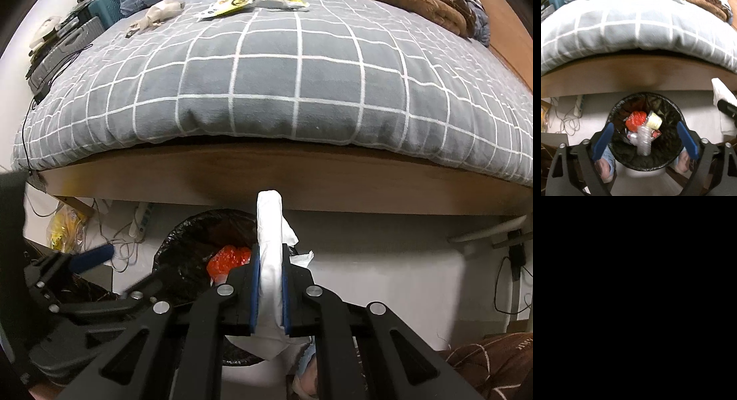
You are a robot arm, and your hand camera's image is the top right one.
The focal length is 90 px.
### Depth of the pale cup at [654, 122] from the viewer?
0.412 m

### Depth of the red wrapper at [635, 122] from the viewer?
0.402 m

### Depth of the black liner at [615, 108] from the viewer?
0.302 m

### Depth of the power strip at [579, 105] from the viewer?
0.500 m

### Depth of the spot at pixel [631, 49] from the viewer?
0.168 m

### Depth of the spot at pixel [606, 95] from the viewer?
0.579 m

